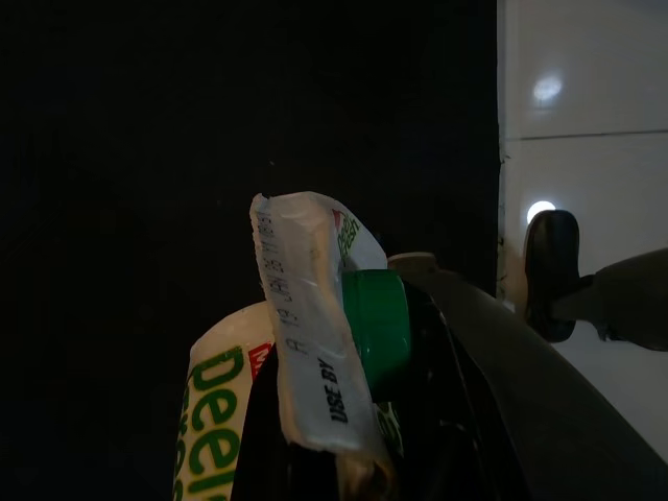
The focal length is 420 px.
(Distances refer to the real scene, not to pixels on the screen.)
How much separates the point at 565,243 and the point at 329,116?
1.248 ft

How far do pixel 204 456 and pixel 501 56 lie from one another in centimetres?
63.9

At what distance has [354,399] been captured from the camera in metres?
0.065

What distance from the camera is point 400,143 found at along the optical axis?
0.588 metres

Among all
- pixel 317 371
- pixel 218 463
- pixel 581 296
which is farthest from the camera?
pixel 581 296

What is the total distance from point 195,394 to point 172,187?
52.5cm

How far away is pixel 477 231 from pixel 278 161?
302 mm

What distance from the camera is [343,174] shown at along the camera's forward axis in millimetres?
594

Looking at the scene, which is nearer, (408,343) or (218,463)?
(408,343)

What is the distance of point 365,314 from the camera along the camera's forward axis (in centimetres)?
7.8

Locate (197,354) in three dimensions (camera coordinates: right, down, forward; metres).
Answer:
(-0.044, 0.033, 0.135)

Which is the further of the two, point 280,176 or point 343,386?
point 280,176

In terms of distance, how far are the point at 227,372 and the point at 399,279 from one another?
0.063 meters

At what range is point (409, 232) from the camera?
0.600 m

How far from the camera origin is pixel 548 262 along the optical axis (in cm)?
58.9

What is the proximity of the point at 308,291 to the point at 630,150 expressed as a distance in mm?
685

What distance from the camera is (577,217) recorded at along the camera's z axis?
599 mm

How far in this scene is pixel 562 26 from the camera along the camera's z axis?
1.922ft

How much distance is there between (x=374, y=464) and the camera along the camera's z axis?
6.2 centimetres

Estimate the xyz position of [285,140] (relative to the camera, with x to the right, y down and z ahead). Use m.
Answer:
(-0.069, -0.158, 0.591)

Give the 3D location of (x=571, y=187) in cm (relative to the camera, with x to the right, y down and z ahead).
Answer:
(34.3, -9.3, 59.9)

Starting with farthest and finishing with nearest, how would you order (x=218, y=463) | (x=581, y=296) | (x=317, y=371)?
1. (x=581, y=296)
2. (x=218, y=463)
3. (x=317, y=371)

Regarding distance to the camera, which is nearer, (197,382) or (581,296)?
(197,382)
